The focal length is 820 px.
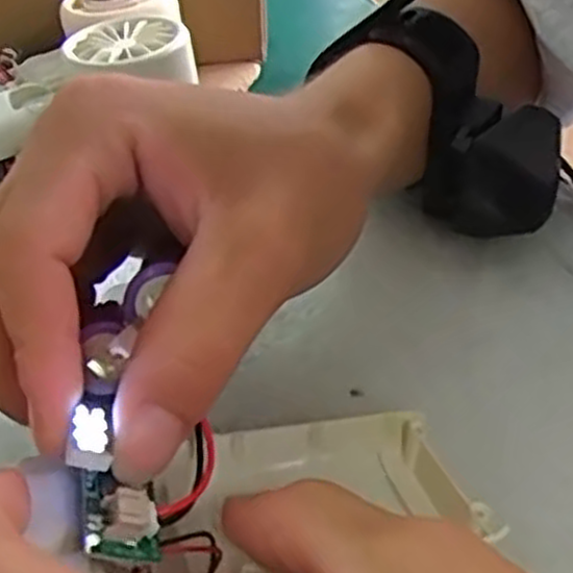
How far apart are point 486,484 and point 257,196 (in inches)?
3.60

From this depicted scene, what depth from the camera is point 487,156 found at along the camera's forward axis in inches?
10.40

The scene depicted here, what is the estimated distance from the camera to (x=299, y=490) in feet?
0.51

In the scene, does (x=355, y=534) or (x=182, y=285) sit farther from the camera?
(x=182, y=285)

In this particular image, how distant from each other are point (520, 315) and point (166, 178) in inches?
5.35

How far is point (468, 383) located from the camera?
0.776ft

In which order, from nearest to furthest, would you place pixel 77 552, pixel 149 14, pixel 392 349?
pixel 77 552 < pixel 392 349 < pixel 149 14

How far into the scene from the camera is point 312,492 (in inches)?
6.04

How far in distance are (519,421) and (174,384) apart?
0.10 metres

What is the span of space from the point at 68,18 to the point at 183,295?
263 mm

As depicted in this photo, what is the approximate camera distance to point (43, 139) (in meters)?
0.17

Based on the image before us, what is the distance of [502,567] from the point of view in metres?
0.12

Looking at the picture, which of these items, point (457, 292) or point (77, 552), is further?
point (457, 292)

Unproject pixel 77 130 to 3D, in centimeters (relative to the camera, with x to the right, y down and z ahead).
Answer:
(-4.4, -3.3, 17.0)

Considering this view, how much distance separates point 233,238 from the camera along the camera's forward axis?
6.83 inches

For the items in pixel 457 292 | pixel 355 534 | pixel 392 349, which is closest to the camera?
pixel 355 534

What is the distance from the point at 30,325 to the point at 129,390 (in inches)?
0.93

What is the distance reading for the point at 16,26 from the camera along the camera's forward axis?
42.0 cm

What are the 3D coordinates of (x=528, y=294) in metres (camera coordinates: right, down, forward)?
(0.078, 0.002, 0.272)

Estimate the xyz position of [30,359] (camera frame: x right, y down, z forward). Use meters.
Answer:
(-0.050, 0.014, 0.161)

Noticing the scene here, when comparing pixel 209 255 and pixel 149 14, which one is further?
pixel 149 14

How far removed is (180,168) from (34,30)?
298mm

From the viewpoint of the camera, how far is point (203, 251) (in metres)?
0.17
